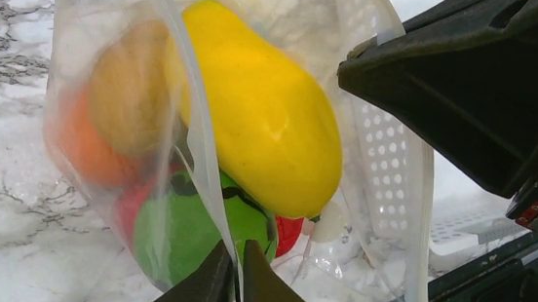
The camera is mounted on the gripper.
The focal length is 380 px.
Prompt: In standard image coordinates, where y grows downward, which of the smooth yellow elongated toy fruit seen at (274, 118) or the green ball seen at (187, 237) has the larger y value?
Response: the green ball

Prompt: Moving sideways, through which edge could the green ball seen at (187, 237) leave the frame after the shorter trip: left or right?
Response: left

Prompt: Where would you grab the green ball seen at (187, 237), its left or right side, to pull it out toward the nearest side edge of the image?
Response: left

